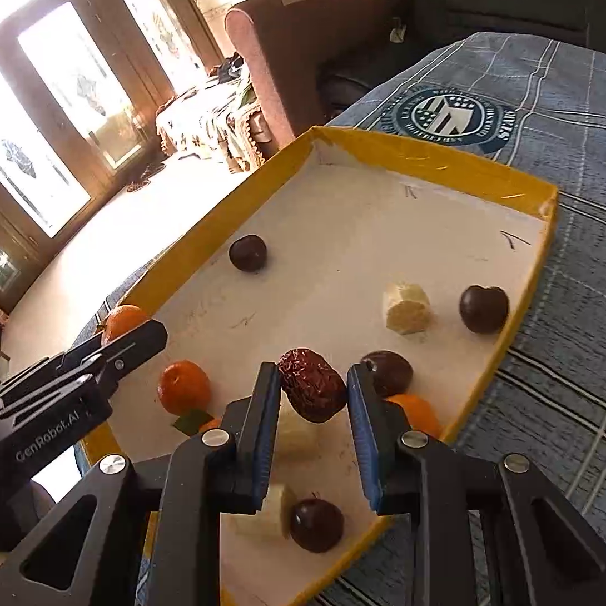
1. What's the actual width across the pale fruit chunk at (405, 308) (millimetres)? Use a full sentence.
From the image, the width of the pale fruit chunk at (405, 308) is estimated at 26 millimetres.
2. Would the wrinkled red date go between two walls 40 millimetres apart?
yes
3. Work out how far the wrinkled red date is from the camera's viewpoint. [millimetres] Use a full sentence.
From the viewpoint of this photo, the wrinkled red date is 115 millimetres away.
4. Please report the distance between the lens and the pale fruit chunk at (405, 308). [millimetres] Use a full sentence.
The pale fruit chunk at (405, 308) is at a depth of 182 millimetres.
